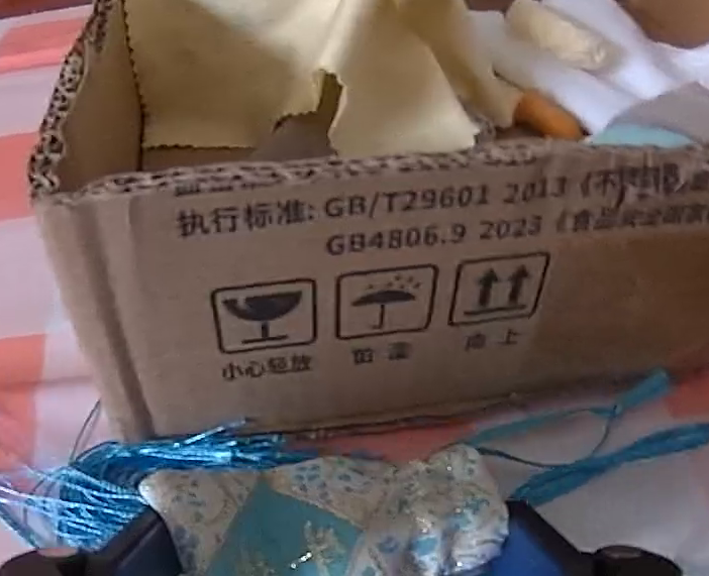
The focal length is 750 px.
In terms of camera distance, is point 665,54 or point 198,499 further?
point 665,54

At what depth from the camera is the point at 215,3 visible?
0.22 m

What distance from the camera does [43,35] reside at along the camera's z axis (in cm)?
34.3

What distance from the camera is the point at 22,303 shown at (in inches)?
8.34

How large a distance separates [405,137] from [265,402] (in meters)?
0.08

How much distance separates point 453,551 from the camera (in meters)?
0.13

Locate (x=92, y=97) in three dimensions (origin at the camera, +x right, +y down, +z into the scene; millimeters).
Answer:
(-60, -45, 164)

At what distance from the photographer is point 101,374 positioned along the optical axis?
152 mm

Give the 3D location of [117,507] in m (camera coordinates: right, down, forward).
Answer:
(-0.053, 0.049, 0.158)

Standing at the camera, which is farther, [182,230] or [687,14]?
[687,14]

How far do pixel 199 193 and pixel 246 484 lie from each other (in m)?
0.06

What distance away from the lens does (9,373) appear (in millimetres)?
192

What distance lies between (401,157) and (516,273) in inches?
1.55

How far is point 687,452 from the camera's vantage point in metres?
0.18

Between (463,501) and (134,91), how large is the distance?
0.17 meters

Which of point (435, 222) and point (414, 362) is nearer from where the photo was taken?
point (435, 222)

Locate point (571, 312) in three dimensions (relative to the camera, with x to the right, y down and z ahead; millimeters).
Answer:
(49, 5, 165)

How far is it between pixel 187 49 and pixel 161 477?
0.479 ft

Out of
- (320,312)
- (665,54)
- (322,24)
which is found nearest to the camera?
(320,312)

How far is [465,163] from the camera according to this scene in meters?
0.13

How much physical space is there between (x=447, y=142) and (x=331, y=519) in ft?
0.36

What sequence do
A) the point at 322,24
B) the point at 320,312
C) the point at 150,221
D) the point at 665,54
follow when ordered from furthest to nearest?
the point at 665,54, the point at 322,24, the point at 320,312, the point at 150,221

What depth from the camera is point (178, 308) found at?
5.59 inches
